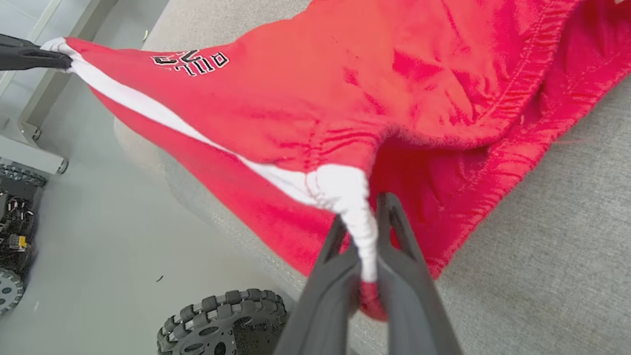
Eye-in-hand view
1. How much distance separates the camera from the surface at (x=598, y=12) (millimeters)? Roughly is fine.
158
2. How far is the surface at (x=27, y=12) from me, looking through this camera (millimeters)? Roughly is fine.
1961
3. i need the depth for the shorts at pixel (x=411, y=64)
Use millimeters. Roughly is fine.
206
4. What is the depth separation between the surface at (x=507, y=55) and the surface at (x=22, y=170), the farther of the two (millimeters)? Roughly is fine.
1530
5. Quick one: depth of the surface at (x=613, y=225) (millimeters)? Roughly is fine.
139
6. State how much farther from the camera the surface at (x=63, y=265) is than the surface at (x=609, y=144). Use millimeters. Roughly is fine.
1293
7. Next, the distance between the surface at (x=609, y=144) and the shorts at pixel (x=411, y=64). Use millimeters. Roughly is fine.
110
